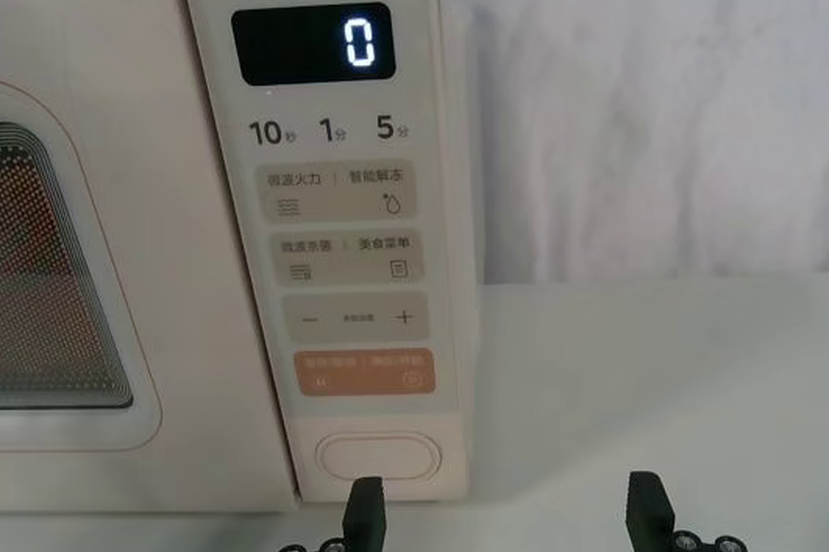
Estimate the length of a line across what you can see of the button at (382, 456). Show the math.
Real size: about 5.6 cm
Edges: (317, 456), (441, 456)
Size in pixels = 441 - 317 = 124 px
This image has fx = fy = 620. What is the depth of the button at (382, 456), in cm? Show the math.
Depth = focal length * real size / size in pixels = 620 * 5.6 / 124 = 28.0 cm
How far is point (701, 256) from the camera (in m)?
0.604
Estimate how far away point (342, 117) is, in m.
0.212
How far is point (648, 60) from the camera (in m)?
0.522
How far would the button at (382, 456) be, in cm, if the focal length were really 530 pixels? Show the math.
Depth = focal length * real size / size in pixels = 530 * 5.6 / 124 = 23.9 cm
